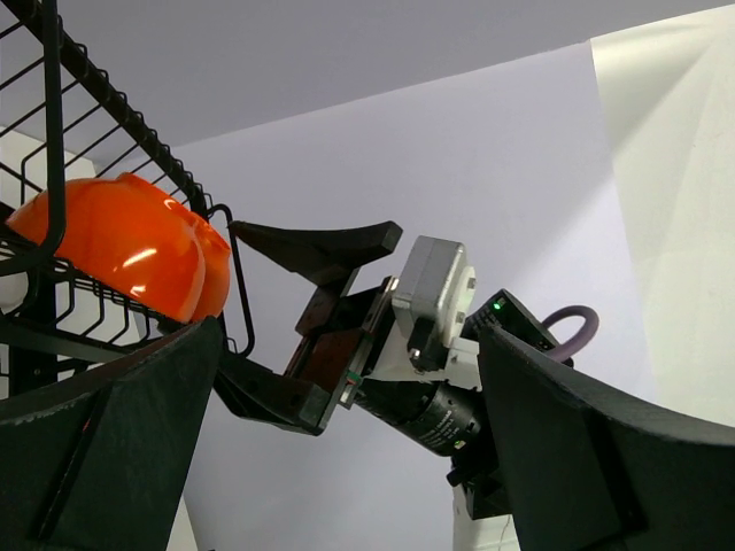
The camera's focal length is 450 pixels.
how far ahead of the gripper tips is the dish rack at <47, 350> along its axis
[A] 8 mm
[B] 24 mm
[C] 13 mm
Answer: [B] 24 mm
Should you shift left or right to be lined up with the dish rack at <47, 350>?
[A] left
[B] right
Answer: [A] left
